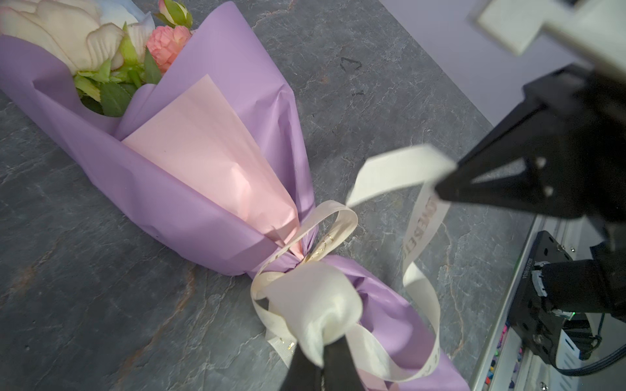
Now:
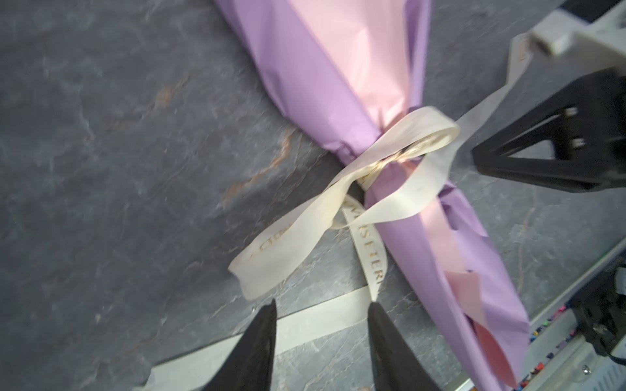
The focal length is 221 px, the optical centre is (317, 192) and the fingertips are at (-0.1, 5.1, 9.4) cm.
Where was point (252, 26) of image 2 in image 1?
[114, 189]
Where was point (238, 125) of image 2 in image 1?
[128, 279]
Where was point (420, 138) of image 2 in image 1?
[321, 239]
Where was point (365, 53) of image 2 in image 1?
[244, 183]
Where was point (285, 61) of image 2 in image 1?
[157, 216]
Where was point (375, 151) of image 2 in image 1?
[281, 262]
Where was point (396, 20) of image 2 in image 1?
[257, 151]
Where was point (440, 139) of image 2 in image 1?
[341, 232]
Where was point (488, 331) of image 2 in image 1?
out of view
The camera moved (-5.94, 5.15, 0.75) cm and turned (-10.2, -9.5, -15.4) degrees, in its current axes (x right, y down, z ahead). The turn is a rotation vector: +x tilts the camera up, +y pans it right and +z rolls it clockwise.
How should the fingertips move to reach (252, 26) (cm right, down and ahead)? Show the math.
Same point in image 1: (114, 189)
Lens distortion: small, but non-square pixels can throw off triangulation
Depth ≈ 16.6 cm
Right of the camera ≈ -4.9 cm
Down from the camera ≈ -11.7 cm
From the fingertips = (right, down, depth) - fingertips = (-4.9, -11.7, 16.6) - (-0.1, 5.1, 9.4) = (-4.8, -16.8, 7.2) cm
Between the fingers? no
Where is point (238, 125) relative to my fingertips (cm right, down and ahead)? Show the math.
Same point in image 1: (128, 279)
Lens distortion: small, but non-square pixels can throw off triangulation
Depth ≈ 20.9 cm
Right of the camera ≈ -7.5 cm
Down from the camera ≈ -5.9 cm
From the fingertips = (right, down, depth) - fingertips = (-7.5, -5.9, 20.9) - (-0.1, 5.1, 9.4) = (-7.4, -11.0, 11.5) cm
Between the fingers? no
